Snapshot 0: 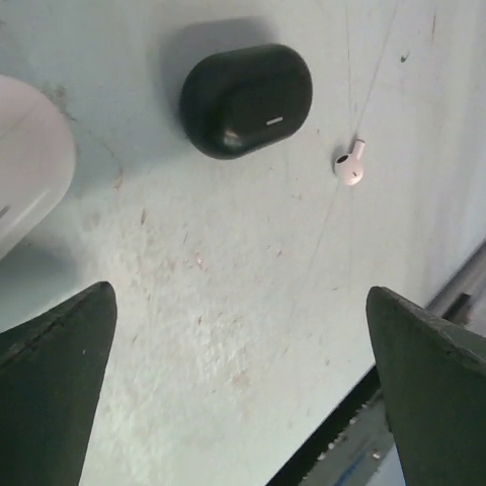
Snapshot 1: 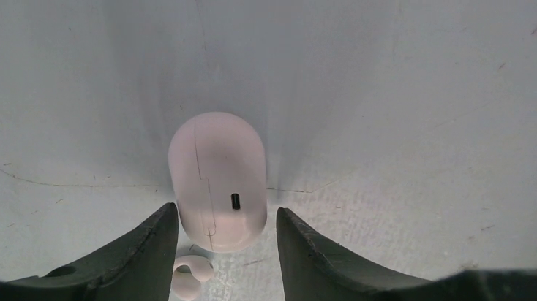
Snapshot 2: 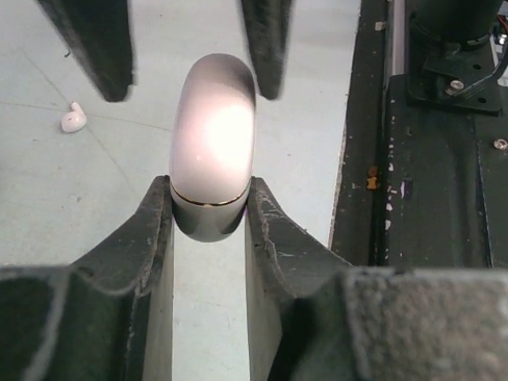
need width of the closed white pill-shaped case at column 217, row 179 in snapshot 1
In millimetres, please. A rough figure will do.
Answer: 41
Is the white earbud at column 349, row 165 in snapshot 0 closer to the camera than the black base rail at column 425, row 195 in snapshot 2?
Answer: Yes
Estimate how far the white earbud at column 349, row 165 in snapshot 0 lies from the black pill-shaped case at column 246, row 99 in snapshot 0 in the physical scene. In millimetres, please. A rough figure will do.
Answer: 112
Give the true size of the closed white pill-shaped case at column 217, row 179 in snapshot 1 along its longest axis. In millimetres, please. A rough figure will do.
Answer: 65
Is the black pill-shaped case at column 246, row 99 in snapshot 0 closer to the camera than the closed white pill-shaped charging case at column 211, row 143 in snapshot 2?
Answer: No
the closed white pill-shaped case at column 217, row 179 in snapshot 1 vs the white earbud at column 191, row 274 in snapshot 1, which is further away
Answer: white earbud
